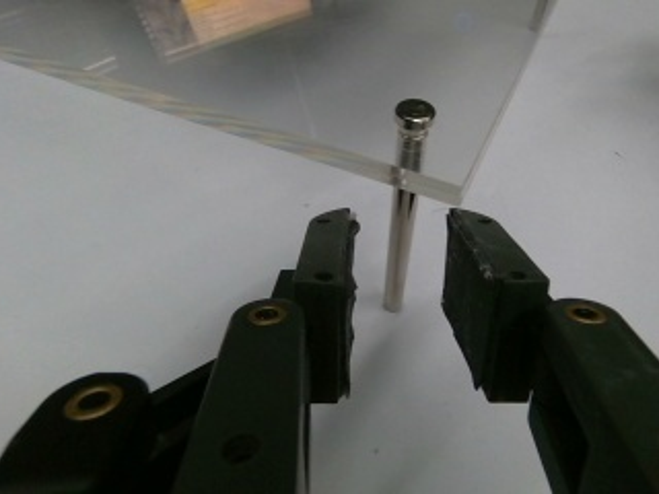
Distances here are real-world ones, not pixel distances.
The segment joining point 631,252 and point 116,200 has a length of 188 mm.
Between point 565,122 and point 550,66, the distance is 49 mm.
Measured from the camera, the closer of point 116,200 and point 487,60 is point 116,200.
